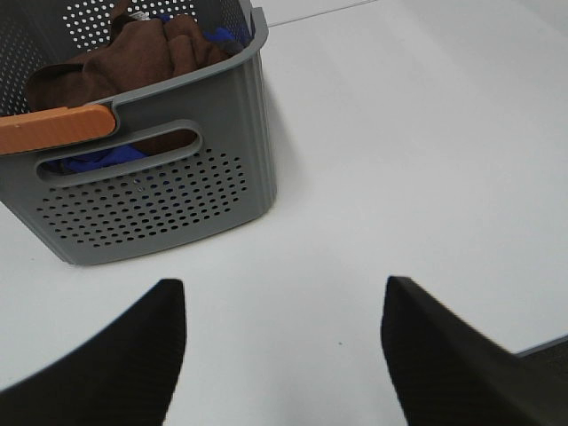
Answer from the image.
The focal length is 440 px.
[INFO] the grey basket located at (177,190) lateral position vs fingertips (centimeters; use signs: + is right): -8.6
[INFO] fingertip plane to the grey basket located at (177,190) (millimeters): 249
